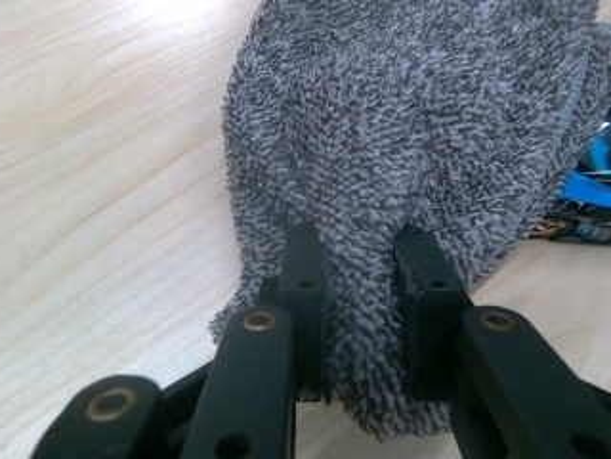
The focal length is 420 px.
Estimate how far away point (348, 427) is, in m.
0.121
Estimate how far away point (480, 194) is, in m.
0.105
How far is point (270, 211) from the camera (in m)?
0.104
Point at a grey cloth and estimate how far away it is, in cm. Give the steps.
Location: (415, 109)
Edges: (228, 90), (518, 235)
Apparent span = sqrt((518 - 228)**2 + (235 - 90)**2) = 324 px
Real span ~ 9.0 cm
Depth = focal length * real span / apparent span = 420 * 9.0 / 324 = 11.7 cm
